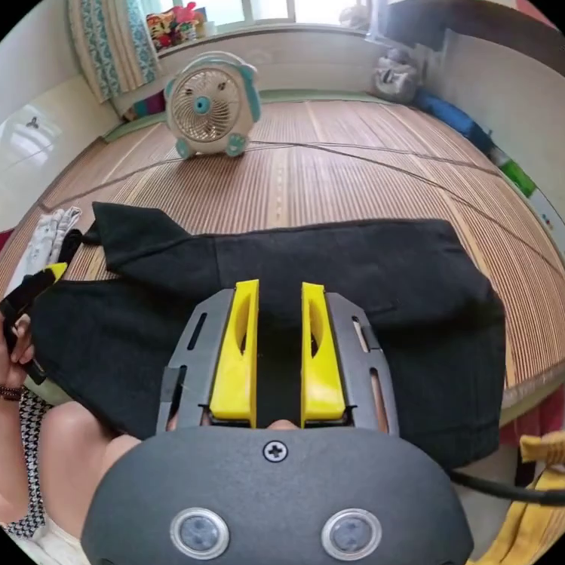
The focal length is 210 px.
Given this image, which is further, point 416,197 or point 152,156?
point 152,156

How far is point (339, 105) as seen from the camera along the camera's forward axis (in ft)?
3.226

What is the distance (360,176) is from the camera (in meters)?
0.533

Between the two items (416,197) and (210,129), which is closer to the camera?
(416,197)

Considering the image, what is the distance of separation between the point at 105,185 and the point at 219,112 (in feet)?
2.093

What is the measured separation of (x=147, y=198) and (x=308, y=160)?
0.521 m

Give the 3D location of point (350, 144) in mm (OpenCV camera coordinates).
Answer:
(242, -497, 652)

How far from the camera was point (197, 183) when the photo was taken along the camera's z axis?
0.578m

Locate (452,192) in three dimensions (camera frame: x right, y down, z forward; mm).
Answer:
(519, -279, 491)

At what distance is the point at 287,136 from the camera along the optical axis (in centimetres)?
71.4

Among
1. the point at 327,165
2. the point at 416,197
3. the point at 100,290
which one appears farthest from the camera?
the point at 327,165

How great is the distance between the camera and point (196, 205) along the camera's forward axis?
20.46 inches

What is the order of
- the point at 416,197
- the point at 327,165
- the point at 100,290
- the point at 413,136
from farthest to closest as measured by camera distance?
the point at 413,136 > the point at 327,165 > the point at 416,197 > the point at 100,290

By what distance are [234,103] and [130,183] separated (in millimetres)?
498

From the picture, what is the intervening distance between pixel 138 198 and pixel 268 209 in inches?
18.31

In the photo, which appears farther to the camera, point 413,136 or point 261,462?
point 413,136

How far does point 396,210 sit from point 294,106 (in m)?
1.019

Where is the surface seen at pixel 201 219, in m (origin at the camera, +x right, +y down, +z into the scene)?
(-0.198, -0.155, 0.489)

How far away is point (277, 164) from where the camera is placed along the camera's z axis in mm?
594

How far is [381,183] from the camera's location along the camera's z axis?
51.0cm

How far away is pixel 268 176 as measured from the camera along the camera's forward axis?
22.10 inches

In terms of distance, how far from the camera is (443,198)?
47.7 centimetres

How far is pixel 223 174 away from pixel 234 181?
0.065 metres
